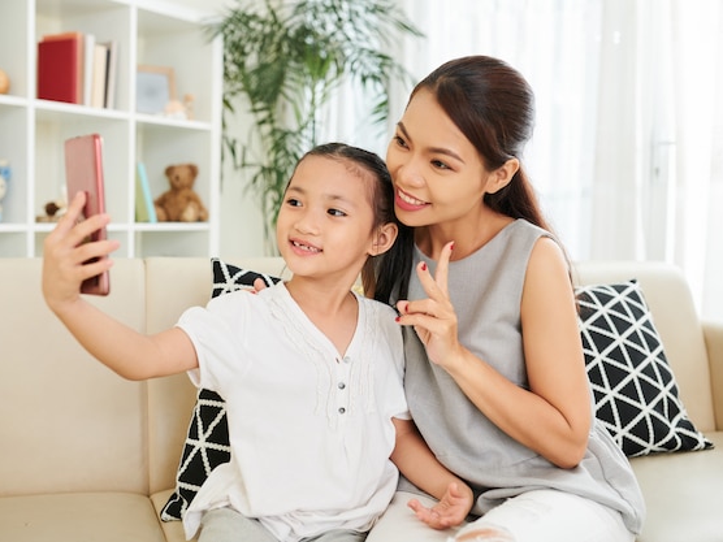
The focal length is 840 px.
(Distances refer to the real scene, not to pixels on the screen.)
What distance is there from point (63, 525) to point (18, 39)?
2.00 m

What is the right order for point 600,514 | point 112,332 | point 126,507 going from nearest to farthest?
point 112,332 < point 600,514 < point 126,507

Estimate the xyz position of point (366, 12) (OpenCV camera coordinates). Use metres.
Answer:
(0.02, -1.11, 3.60)

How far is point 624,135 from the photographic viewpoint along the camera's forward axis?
287 centimetres

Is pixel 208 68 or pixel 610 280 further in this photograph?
pixel 208 68

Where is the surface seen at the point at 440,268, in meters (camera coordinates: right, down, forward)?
(0.12, 0.00, 1.26)

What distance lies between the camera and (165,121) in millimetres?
3309

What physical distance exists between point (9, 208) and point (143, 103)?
74cm

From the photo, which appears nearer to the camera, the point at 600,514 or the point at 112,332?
the point at 112,332

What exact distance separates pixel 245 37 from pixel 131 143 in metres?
0.84

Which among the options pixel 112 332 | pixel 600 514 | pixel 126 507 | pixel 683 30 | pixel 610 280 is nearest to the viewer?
pixel 112 332

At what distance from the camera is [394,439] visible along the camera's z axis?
56.2 inches

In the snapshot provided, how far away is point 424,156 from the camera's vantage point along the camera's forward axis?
135cm

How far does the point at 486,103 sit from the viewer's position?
134cm

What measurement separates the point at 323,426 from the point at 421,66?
2611mm

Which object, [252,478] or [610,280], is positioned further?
[610,280]

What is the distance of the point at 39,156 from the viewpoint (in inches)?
132

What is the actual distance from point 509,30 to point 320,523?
8.11ft

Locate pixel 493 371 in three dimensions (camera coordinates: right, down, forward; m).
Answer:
(0.21, 0.16, 1.32)

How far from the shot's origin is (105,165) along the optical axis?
3269 millimetres

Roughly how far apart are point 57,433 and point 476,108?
992mm

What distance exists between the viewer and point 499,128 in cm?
135

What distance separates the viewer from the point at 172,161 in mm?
3611
